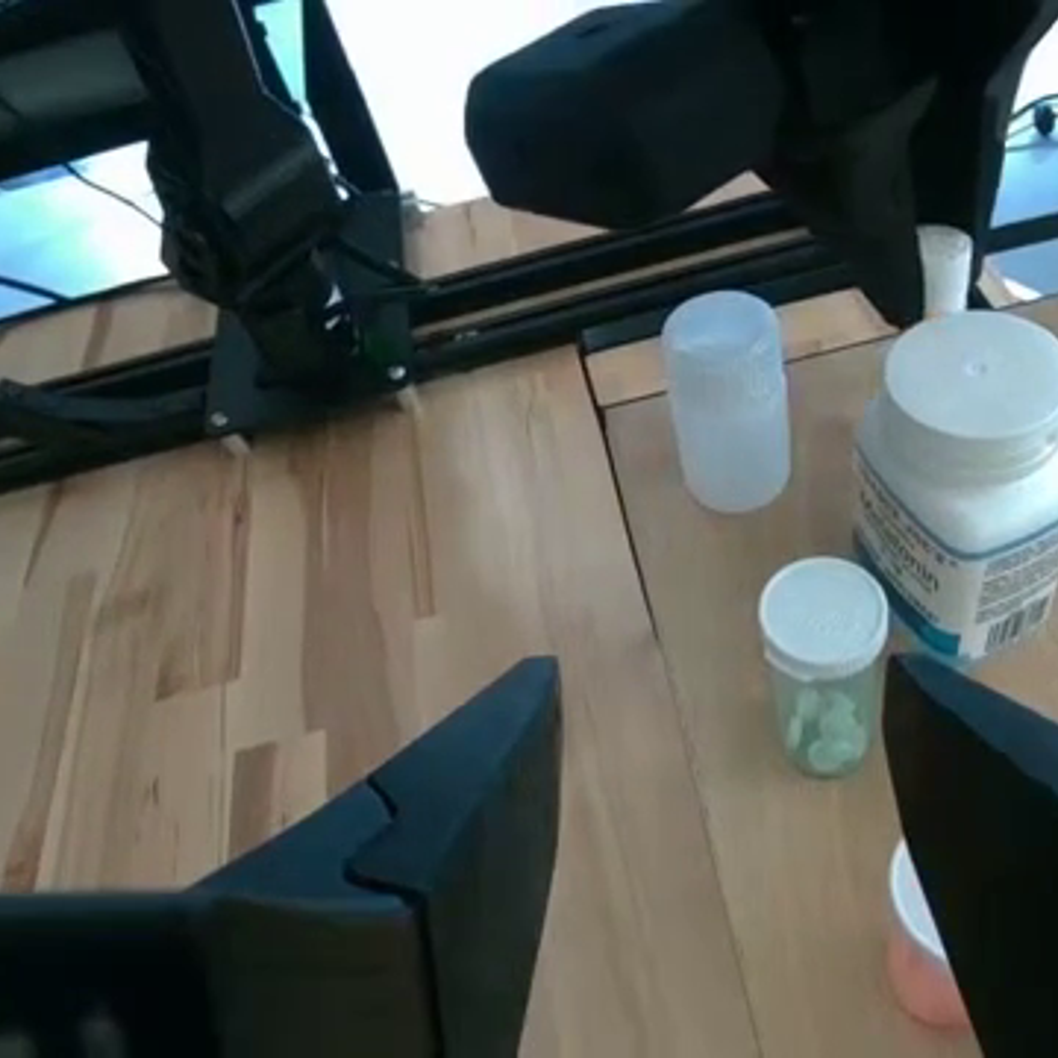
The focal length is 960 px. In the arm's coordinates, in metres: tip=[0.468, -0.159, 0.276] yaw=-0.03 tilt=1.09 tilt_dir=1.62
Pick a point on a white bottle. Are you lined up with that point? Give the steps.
White bottle: pixel (971, 480)
Where the gripper would land if lowered straight down: (782, 1009)
Error right in the picture ≈ 0.050 m
Error up in the picture ≈ 0.083 m
Picture right, in the arm's axes = (cos(yaw), sin(yaw)) = (cos(-0.03), sin(-0.03)) = (1.000, -0.030)
Picture up, in the arm's axes = (-sin(yaw), cos(yaw)) = (0.030, 1.000)
Move = error right × picture right + error up × picture up = 0.050 × (1.000, -0.030) + 0.083 × (0.030, 1.000) = (0.052, 0.082) m
Goal = tip + move = (0.468, -0.159) + (0.052, 0.082) = (0.520, -0.077) m
Distance to move = √(0.052² + 0.082²) = 0.097 m
Lined up (within 0.02 m)? 0.097 ≥ 0.02, so no
